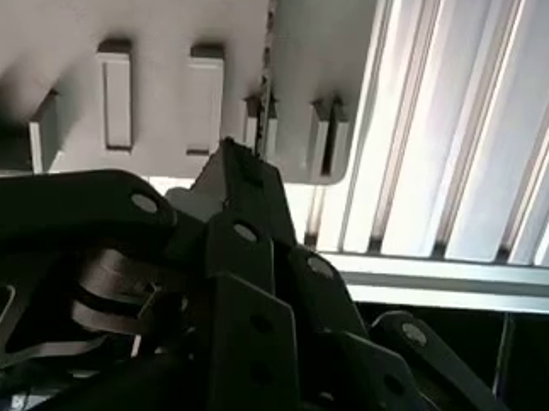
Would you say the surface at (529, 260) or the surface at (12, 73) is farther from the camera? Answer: Depth comparison of the surface at (529, 260) and the surface at (12, 73): the farther is the surface at (529, 260).
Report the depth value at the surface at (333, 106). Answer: Relative to the camera, the surface at (333, 106) sits at a depth of 36.1 centimetres.
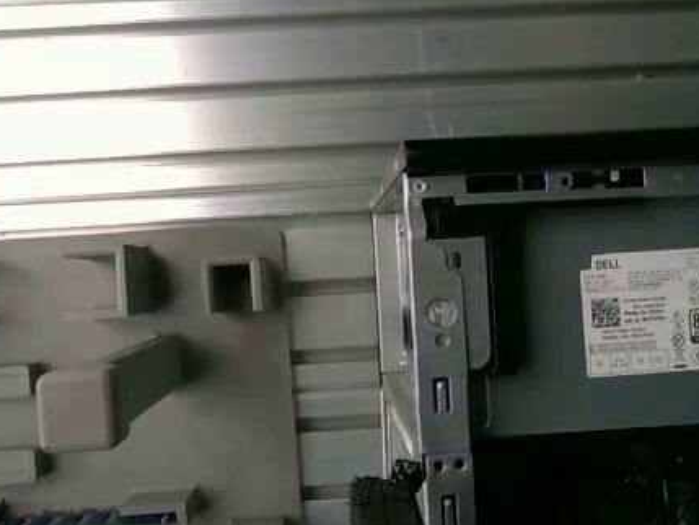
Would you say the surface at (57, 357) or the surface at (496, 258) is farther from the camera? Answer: Depth comparison of the surface at (57, 357) and the surface at (496, 258): the farther is the surface at (57, 357).
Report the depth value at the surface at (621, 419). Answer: Relative to the camera, the surface at (621, 419) sits at a depth of 22.6 centimetres.
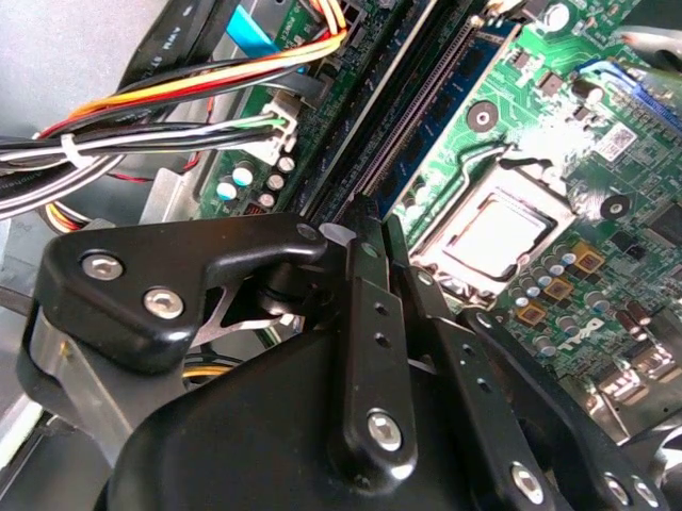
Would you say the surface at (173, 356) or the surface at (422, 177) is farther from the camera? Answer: Depth comparison of the surface at (173, 356) and the surface at (422, 177): the farther is the surface at (422, 177).
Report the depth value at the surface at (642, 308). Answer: Relative to the camera, the surface at (642, 308) sits at a depth of 20.7 centimetres.
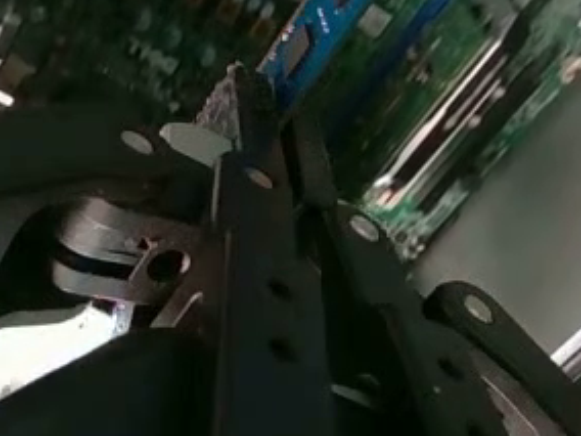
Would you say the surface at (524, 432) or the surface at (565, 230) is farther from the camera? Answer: Depth comparison of the surface at (524, 432) and the surface at (565, 230): the farther is the surface at (565, 230).
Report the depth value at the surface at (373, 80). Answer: Relative to the camera, the surface at (373, 80) sits at a depth of 39.6 centimetres.
